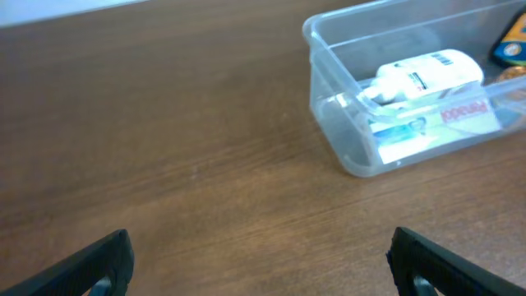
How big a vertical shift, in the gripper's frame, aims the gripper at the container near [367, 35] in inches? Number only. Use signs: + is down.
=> -2.2
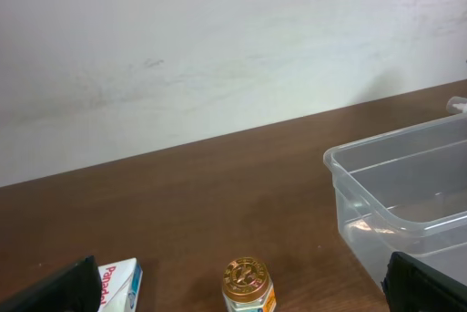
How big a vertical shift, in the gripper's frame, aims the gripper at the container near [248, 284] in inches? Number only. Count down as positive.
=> 4.6
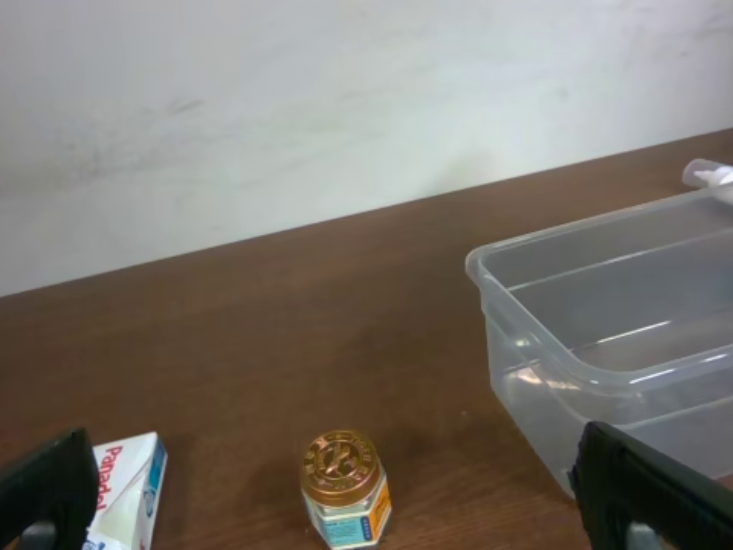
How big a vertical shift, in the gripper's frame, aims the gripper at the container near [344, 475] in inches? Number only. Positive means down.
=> 4.6
